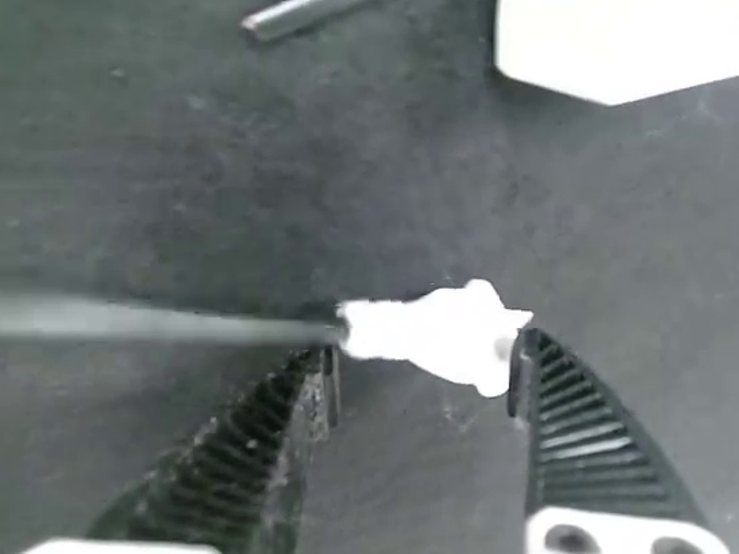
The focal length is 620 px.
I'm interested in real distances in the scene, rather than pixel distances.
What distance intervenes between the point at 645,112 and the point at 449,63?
5.3 centimetres

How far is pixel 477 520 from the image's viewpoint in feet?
0.681

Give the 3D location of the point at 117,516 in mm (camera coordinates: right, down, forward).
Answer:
(-33, 31, 83)

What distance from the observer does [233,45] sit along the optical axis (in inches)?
3.55

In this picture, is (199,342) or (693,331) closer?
(199,342)

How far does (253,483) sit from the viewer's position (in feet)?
0.295

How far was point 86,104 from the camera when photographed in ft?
0.285

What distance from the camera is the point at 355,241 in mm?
120

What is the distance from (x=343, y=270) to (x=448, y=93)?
0.039 metres

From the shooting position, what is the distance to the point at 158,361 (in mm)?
117

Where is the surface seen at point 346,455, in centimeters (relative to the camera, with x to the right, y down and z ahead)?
(-0.6, 4.5, 15.7)

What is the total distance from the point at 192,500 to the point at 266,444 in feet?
0.047

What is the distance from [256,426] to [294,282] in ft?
0.098

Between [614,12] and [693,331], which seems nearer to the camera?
[614,12]

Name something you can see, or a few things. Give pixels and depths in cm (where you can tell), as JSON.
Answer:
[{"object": "limp cord", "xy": [119, 326]}, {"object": "black cloth", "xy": [159, 142], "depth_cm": 9.4}, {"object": "small white two-prong plug", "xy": [430, 331], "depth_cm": 13.2}]

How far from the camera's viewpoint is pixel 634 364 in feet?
0.636

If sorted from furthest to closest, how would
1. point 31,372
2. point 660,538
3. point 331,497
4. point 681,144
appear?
point 331,497
point 681,144
point 31,372
point 660,538

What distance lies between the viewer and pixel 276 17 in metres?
0.090
